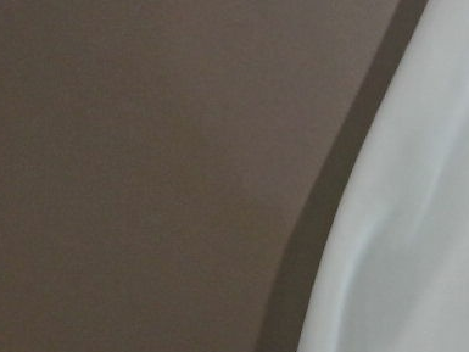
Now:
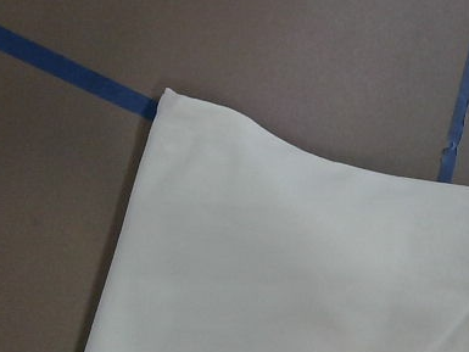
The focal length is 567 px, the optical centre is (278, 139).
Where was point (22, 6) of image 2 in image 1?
out of view
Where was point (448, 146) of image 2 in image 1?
out of view
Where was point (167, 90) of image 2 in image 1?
out of view
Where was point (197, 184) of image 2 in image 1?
out of view
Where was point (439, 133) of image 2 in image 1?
out of view
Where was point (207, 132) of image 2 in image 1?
out of view
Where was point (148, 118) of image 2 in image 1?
out of view
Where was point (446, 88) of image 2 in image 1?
out of view
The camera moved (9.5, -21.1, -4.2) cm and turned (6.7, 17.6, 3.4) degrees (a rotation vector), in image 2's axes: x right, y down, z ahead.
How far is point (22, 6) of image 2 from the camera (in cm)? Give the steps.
In image 1: out of view, so can't triangulate
Estimated depth ≈ 25.9 cm
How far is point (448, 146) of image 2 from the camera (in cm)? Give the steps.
In image 1: out of view, so can't triangulate
Estimated depth ≈ 34.2 cm
